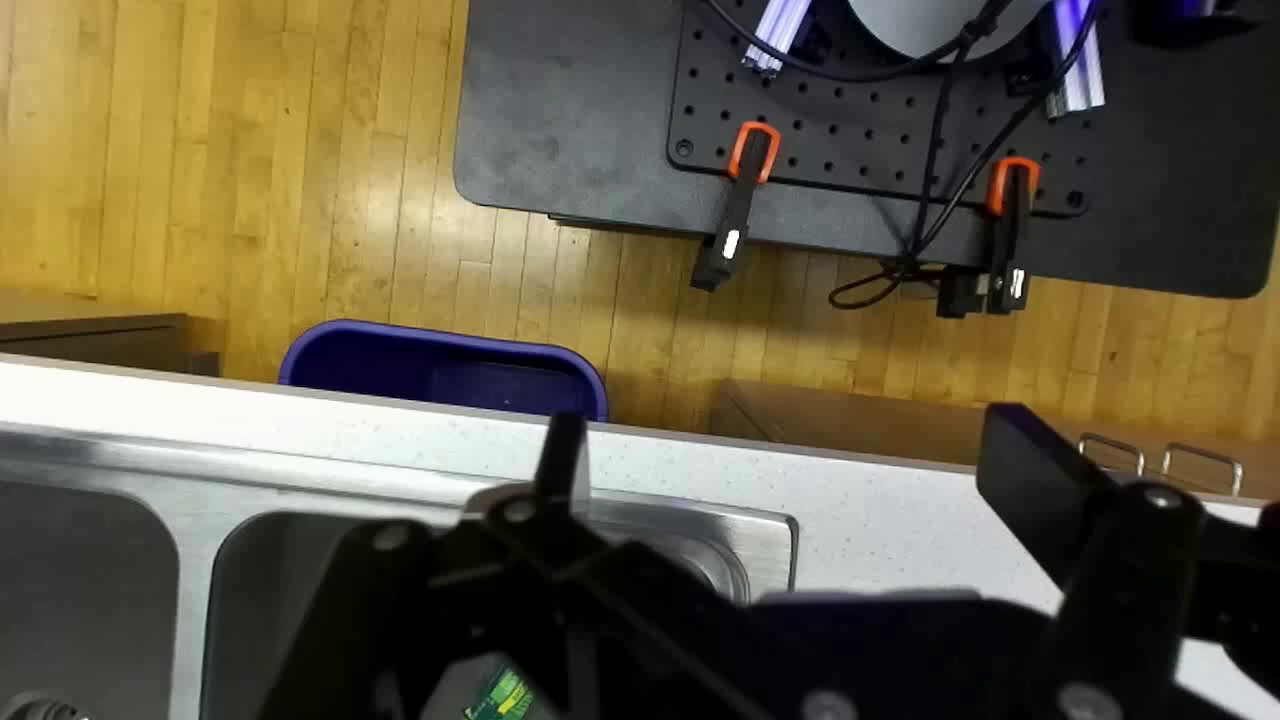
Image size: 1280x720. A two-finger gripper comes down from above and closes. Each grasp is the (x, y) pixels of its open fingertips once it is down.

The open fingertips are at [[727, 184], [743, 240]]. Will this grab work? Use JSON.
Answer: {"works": false, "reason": "too_narrow"}

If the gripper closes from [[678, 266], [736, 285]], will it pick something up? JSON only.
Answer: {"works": false, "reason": "off_balance"}

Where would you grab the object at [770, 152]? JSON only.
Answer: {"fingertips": [[710, 194], [761, 211]]}

